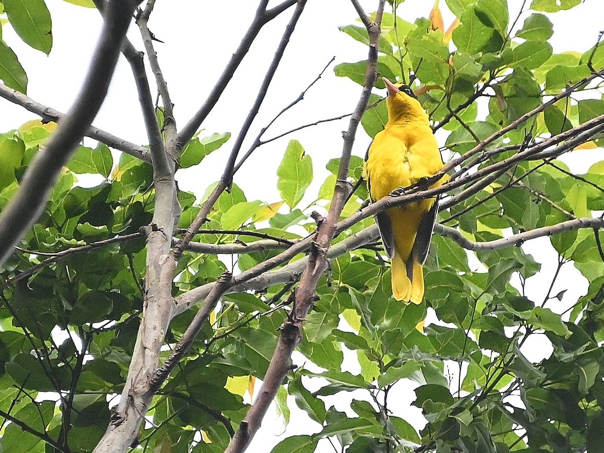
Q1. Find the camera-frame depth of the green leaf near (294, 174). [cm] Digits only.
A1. 101

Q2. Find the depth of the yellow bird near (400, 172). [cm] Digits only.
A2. 121

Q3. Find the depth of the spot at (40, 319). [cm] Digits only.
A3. 87

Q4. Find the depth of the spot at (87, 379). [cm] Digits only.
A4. 88

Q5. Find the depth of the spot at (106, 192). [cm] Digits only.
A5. 88

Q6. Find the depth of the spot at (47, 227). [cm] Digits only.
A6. 89

